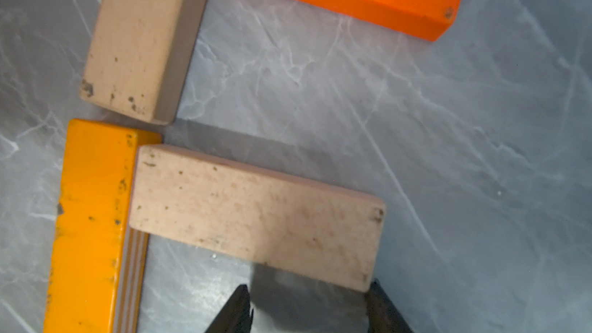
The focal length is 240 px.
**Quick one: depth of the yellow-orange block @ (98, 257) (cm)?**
Its depth is about 9.1 centimeters.

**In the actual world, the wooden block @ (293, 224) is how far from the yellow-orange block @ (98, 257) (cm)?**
They're about 7.5 centimeters apart.

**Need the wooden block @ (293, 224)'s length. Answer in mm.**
Approximately 88 millimeters.

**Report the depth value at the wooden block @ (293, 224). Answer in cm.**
Estimated at 8.4 centimeters.

